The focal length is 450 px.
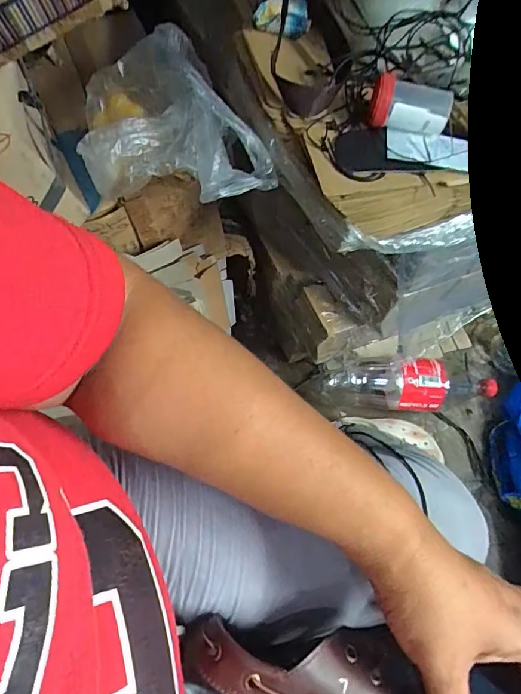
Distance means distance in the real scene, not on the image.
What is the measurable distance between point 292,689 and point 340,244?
34.0cm

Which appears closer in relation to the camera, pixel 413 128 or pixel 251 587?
pixel 251 587

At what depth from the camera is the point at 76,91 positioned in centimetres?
67.5

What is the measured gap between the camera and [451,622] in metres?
0.219

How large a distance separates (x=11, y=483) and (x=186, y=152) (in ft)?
1.211

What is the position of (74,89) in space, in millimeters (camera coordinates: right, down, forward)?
(-278, -385, 668)

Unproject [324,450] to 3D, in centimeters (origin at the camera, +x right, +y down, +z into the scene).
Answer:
(3.3, 5.3, 23.0)

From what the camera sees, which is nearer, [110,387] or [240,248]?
[110,387]

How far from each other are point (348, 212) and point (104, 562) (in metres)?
0.339

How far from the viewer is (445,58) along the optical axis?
1.365 ft

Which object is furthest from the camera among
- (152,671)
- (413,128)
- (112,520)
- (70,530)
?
(413,128)

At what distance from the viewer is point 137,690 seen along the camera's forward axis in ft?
0.563

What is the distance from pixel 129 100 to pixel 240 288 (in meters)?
0.340

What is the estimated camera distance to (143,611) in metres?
0.191

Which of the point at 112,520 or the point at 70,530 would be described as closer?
the point at 70,530

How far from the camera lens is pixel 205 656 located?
0.831 feet

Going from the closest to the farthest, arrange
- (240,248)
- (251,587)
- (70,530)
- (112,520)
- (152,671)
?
(70,530)
(152,671)
(112,520)
(251,587)
(240,248)

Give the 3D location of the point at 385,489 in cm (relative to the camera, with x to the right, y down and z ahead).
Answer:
(6.5, 7.5, 23.3)

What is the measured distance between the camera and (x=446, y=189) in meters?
0.423

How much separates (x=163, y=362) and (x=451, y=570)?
0.181 meters

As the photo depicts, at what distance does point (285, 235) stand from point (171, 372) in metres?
0.513

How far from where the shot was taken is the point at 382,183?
1.332 ft

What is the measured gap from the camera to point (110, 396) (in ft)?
0.716
